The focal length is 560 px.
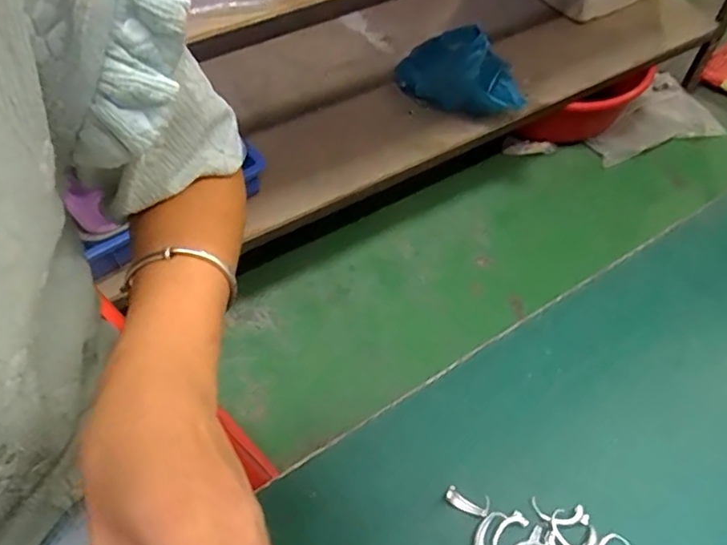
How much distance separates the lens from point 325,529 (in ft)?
0.84

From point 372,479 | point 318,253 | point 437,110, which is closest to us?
point 372,479

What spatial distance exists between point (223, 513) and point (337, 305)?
0.97 metres

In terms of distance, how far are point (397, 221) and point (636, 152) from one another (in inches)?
23.35

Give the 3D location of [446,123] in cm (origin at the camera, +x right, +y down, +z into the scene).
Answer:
(16.5, -29.3, 111.3)

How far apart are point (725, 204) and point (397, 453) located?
27.0cm

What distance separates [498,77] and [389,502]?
984 millimetres

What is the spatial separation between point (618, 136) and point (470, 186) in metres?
0.39

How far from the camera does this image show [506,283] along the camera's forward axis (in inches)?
45.95

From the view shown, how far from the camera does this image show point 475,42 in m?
1.00

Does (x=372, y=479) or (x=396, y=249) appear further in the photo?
(x=396, y=249)

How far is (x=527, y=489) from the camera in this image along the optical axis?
262 millimetres

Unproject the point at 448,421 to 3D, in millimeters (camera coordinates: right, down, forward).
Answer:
(42, 74, 280)

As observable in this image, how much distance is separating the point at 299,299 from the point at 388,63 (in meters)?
0.56

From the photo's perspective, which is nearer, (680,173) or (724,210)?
(724,210)

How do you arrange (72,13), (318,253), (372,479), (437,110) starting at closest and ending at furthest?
(72,13), (372,479), (437,110), (318,253)

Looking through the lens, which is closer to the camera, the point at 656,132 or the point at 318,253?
the point at 318,253

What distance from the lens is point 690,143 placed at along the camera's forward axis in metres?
1.31

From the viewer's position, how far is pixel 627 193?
1.27 meters

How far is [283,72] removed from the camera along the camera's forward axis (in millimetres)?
1288

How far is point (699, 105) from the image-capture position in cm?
140.8

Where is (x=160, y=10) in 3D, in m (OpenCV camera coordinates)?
(-0.081, -0.105, 0.226)

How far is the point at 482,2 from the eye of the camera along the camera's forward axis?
146.4 cm
